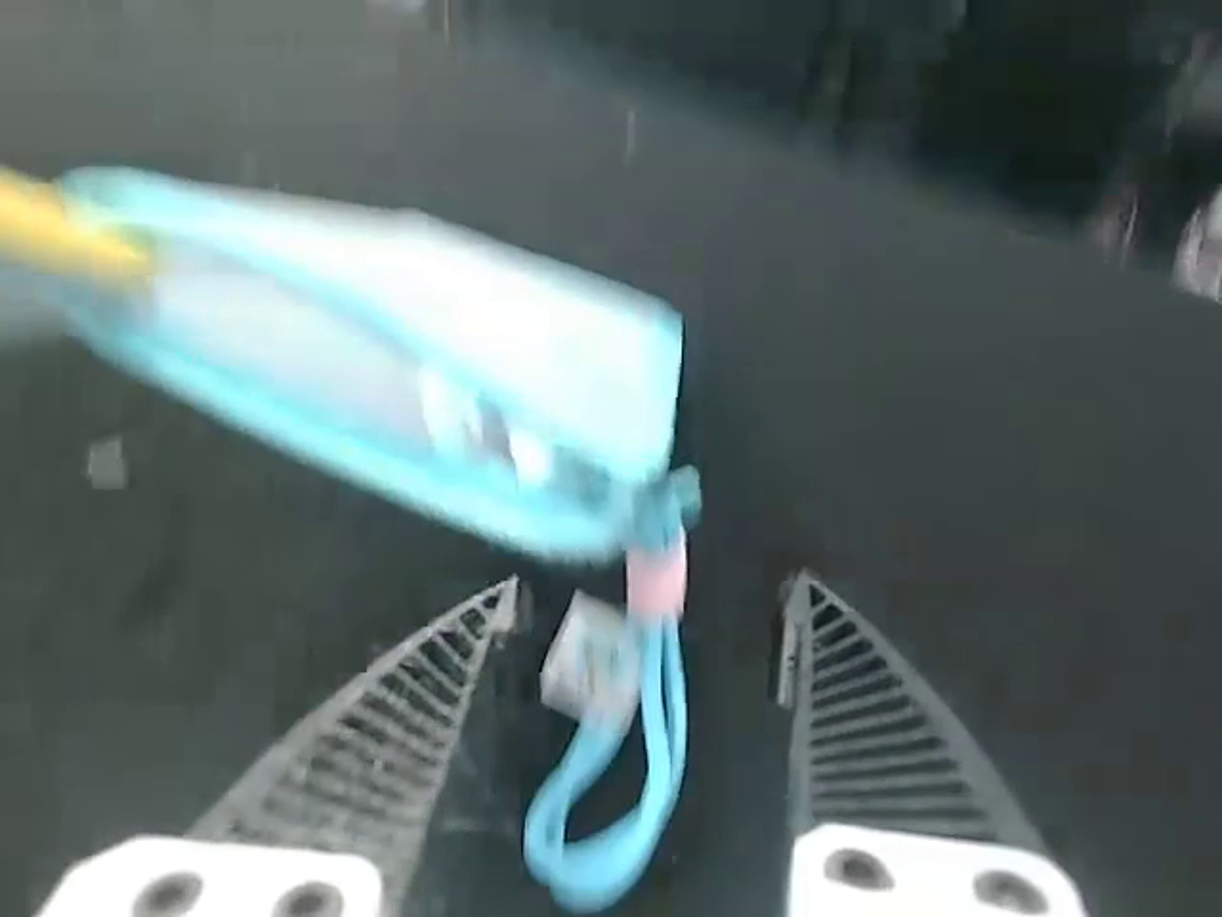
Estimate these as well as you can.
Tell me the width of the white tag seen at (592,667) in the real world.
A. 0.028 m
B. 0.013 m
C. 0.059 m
A
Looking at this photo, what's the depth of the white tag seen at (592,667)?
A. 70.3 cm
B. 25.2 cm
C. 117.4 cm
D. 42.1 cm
B
